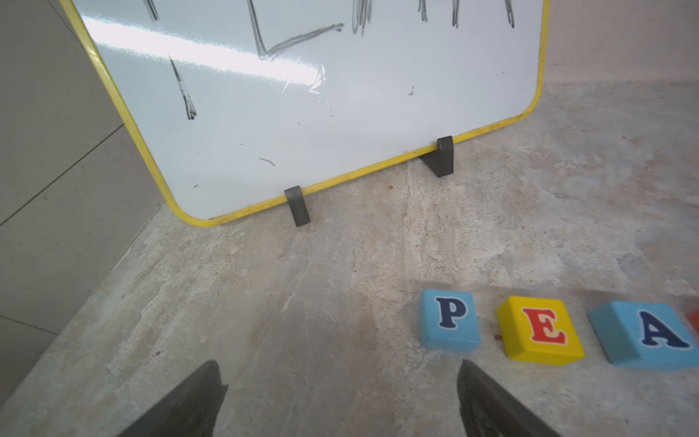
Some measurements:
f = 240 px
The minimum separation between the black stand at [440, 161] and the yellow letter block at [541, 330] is 0.115 meters.
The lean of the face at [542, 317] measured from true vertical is 87 degrees.
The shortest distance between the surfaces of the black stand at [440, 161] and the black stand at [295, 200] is 0.120 meters.
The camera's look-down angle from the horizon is 51 degrees.
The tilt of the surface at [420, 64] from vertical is 28 degrees.
